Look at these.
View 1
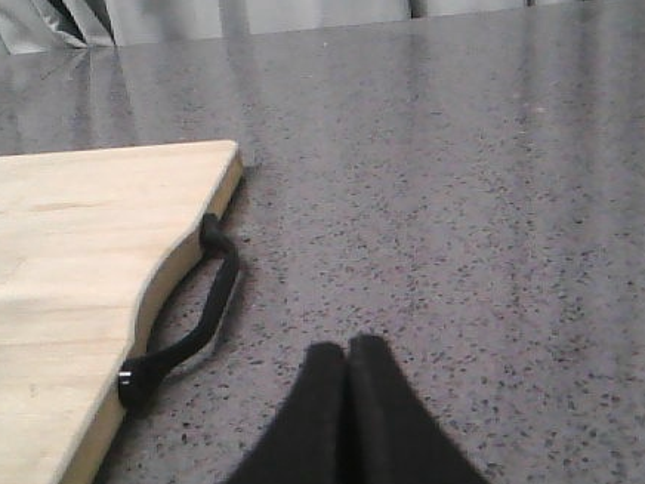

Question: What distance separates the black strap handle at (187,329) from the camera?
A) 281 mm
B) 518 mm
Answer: A

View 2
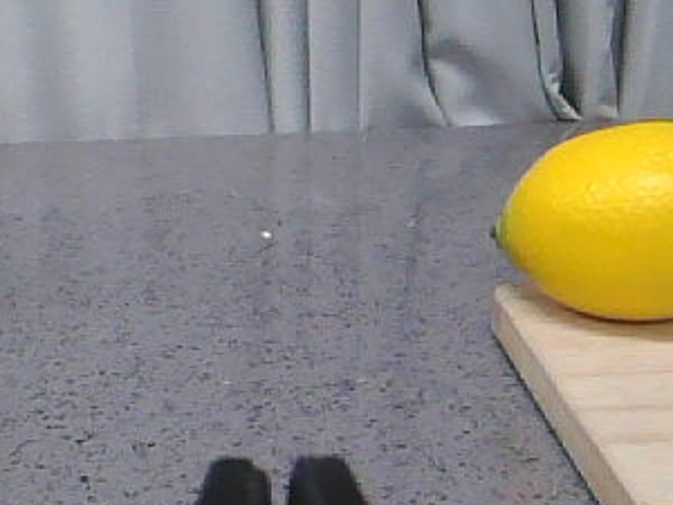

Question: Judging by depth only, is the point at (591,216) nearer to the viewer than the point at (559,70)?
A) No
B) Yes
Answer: B

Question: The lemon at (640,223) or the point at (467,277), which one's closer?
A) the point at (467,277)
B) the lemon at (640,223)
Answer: B

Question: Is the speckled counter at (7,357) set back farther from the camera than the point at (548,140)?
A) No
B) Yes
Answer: A

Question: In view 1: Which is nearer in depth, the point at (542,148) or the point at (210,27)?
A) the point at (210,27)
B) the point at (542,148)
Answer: B

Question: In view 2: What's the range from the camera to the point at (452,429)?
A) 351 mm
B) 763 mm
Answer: A

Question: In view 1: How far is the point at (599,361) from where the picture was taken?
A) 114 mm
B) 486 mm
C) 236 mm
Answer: C

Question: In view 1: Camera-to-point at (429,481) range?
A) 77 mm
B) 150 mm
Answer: A

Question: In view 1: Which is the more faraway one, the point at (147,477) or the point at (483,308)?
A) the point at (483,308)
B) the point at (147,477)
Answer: A

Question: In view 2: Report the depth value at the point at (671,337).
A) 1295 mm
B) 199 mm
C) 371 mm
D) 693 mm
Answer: C

